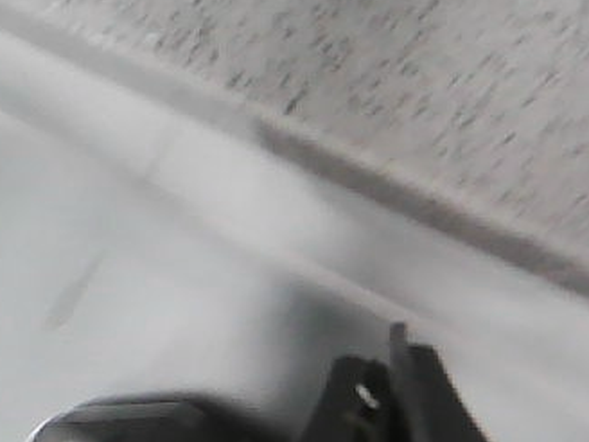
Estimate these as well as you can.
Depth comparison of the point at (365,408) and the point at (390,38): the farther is the point at (390,38).
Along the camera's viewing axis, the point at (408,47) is 23.3cm out.
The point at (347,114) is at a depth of 23.2cm.
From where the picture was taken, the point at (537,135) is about 21.9cm away.
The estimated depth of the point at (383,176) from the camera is 22.7cm.
